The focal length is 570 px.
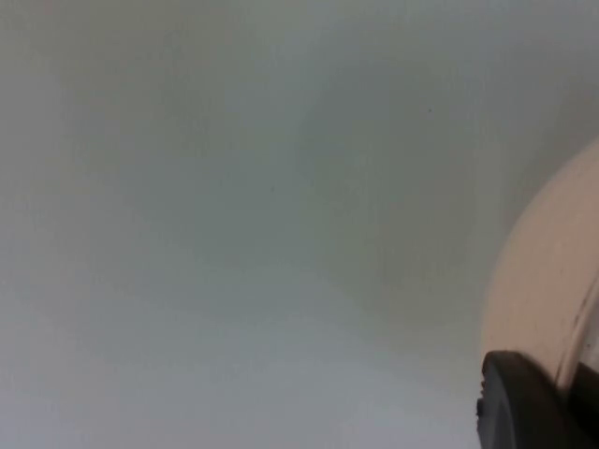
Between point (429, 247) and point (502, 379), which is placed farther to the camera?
point (429, 247)

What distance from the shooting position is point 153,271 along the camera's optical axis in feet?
0.739

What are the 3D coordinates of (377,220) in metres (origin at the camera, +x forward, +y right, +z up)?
(0.233, 0.030, 0.006)

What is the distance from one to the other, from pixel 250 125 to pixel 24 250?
3.86 inches

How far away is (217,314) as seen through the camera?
22.9cm

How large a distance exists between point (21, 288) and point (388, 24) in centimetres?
17.6

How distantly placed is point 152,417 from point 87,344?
0.038 meters

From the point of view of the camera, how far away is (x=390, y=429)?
0.238 m

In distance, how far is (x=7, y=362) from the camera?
222 millimetres

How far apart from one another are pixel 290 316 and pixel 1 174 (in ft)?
0.402

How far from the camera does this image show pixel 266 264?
229mm

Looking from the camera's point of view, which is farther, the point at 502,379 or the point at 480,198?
the point at 480,198

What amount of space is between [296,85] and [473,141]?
0.247 feet

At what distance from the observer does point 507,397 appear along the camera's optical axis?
0.324 feet

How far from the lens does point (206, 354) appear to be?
0.229 meters

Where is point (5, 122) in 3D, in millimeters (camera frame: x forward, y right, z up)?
(216, -111, 42)

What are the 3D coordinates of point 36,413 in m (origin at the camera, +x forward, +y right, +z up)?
(0.224, -0.103, -0.069)

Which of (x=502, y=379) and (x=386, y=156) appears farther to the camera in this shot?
(x=386, y=156)

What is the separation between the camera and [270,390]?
23.2 cm

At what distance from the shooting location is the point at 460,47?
23.3 centimetres

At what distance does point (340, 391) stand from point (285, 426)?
0.026 meters
